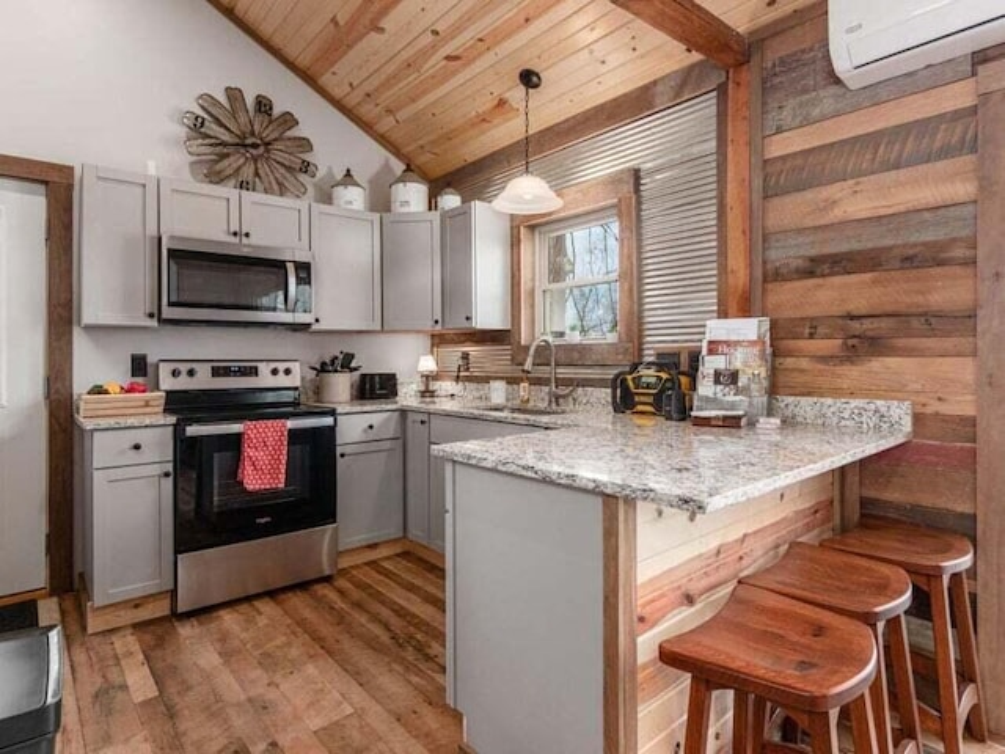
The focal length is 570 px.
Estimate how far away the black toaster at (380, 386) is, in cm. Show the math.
Endpoints: (358, 386), (397, 386)
True size ≈ 27.4 cm
Size in the image = 397 − 358 = 39 px
Depth = focal length × true size / size in the image = 570 × 27.4 / 39 = 400.5 cm
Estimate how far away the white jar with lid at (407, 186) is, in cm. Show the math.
Endpoints: (409, 165), (409, 212)
True size ≈ 31.2 cm
Size in the image = 212 − 165 = 47 px
Depth = focal length × true size / size in the image = 570 × 31.2 / 47 = 378.4 cm
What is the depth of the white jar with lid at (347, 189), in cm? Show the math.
Endpoints: (349, 168), (349, 209)
True size ≈ 26.5 cm
Size in the image = 209 − 168 = 41 px
Depth = focal length × true size / size in the image = 570 × 26.5 / 41 = 368.4 cm
